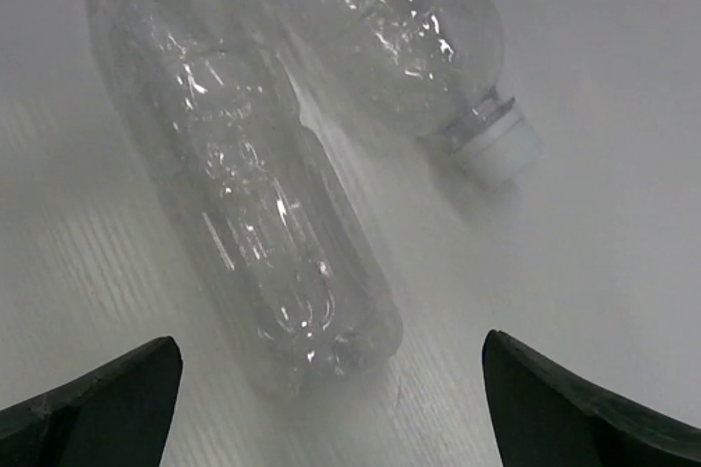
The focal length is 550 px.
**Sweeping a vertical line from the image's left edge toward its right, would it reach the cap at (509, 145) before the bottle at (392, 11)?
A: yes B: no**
B

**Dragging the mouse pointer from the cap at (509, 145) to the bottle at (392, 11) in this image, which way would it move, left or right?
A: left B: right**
A

